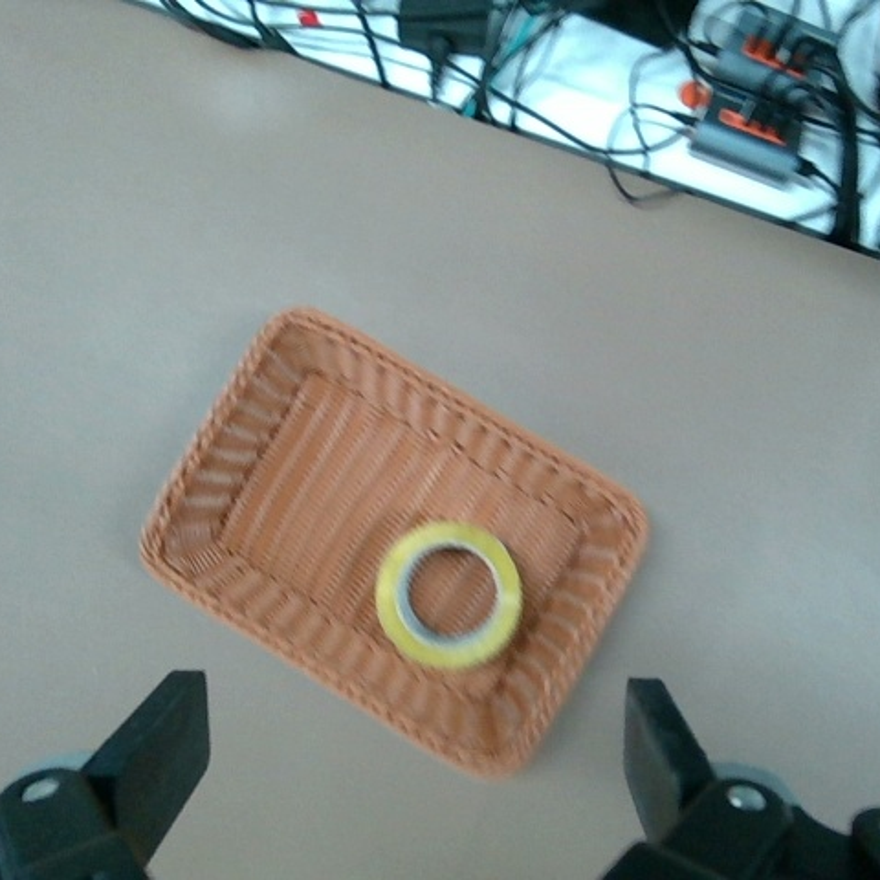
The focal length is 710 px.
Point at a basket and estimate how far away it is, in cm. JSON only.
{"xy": [239, 461], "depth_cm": 59.6}
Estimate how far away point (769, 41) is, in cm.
59.9
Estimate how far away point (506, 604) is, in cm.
56.3
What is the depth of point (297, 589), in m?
0.603
